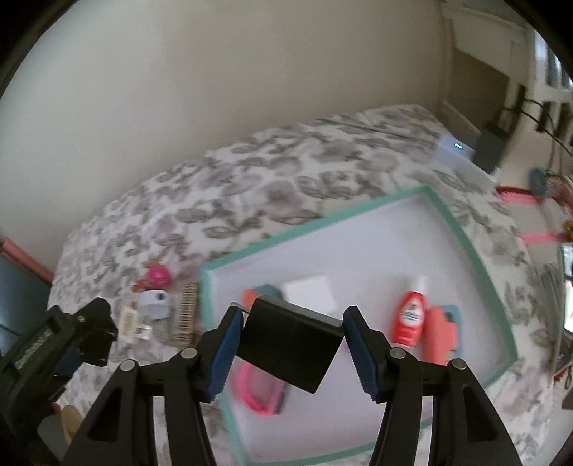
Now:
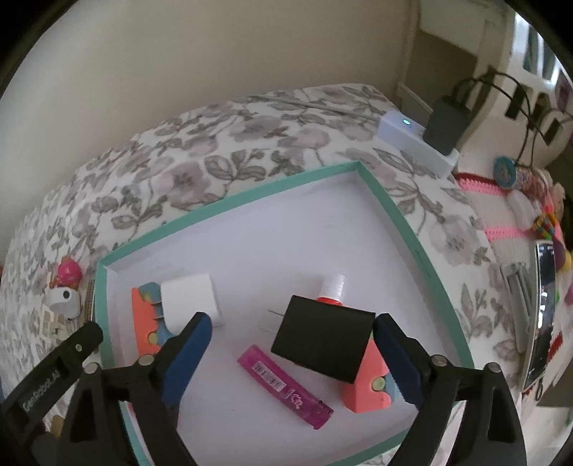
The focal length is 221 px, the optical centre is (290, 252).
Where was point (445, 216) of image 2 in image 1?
[491, 227]
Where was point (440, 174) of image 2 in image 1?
[486, 190]
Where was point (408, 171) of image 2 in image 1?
[461, 189]
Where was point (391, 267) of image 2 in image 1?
[454, 269]
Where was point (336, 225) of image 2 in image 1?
[413, 237]
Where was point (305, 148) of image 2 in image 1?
[381, 171]
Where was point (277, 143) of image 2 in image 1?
[356, 166]
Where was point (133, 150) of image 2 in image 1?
[211, 165]
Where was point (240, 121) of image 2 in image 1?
[317, 144]
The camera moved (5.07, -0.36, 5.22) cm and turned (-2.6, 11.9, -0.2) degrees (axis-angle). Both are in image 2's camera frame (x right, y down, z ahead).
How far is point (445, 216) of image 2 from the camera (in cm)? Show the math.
Match in image 1: (491, 227)
Lens distortion: too large to triangulate
Depth ≈ 19.9 cm
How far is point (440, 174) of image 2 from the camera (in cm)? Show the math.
Match in image 1: (486, 190)
Lens distortion: too large to triangulate
Depth ≈ 22.1 cm
